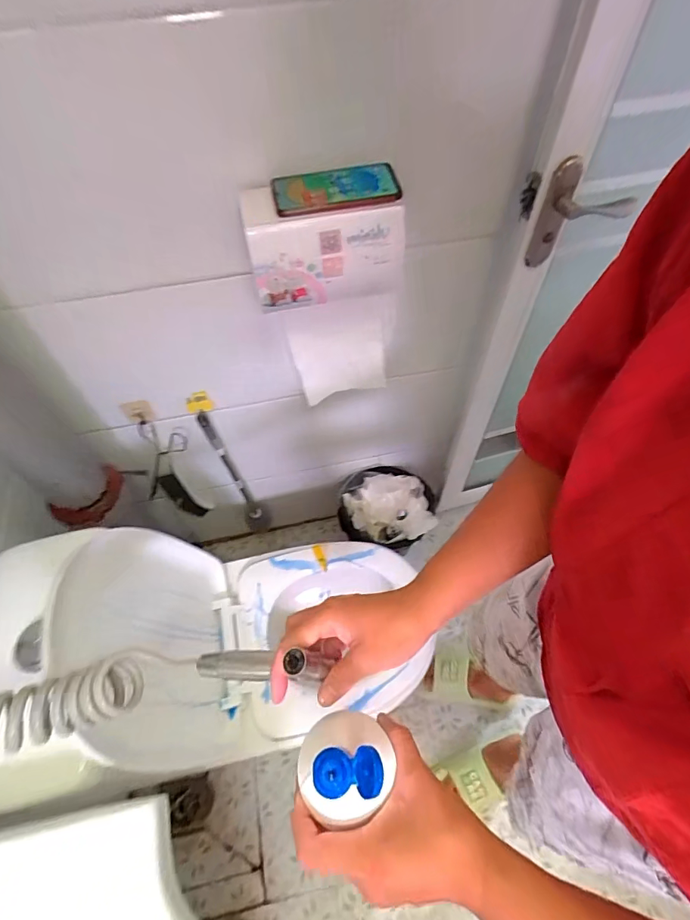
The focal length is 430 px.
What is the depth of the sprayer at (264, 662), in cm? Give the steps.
Opposite edges: (196, 665), (331, 665)
True size ≈ 11.4 cm
Size in pixels = 331 - 196 = 135 px
Distance = focal length · true size / size in pixels = 430 · 11.4 / 135 = 36.3 cm
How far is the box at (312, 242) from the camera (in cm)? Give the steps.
Opposite edges: (246, 248), (405, 248)
True size ≈ 22.5 cm
Size in pixels = 405 - 246 = 159 px
Distance = focal length · true size / size in pixels = 430 · 22.5 / 159 = 60.8 cm
